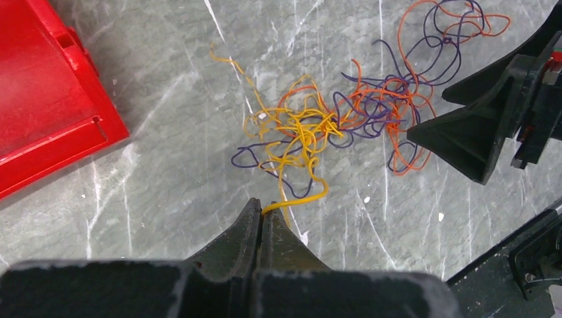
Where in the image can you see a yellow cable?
(299, 202)

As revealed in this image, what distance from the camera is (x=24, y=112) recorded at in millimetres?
239

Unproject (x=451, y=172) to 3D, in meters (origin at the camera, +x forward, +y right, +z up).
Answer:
(0.391, 0.206, -0.017)

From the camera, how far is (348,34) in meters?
0.350

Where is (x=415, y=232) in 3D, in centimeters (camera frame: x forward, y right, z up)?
(36.5, 15.3, -8.4)

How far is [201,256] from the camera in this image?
0.083m

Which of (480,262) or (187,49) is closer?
(187,49)

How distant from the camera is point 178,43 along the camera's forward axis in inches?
11.25

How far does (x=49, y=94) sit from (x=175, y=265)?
27.5 centimetres

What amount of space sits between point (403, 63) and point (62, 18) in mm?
335

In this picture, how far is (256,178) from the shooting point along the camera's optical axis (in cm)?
30.3

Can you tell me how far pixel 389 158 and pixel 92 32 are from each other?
12.05 inches

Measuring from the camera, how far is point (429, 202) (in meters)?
0.376

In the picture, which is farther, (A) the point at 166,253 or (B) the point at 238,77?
(B) the point at 238,77

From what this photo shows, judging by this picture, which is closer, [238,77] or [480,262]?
[238,77]

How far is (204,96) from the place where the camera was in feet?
0.954

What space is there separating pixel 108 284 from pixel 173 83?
0.893 feet

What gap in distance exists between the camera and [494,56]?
432mm
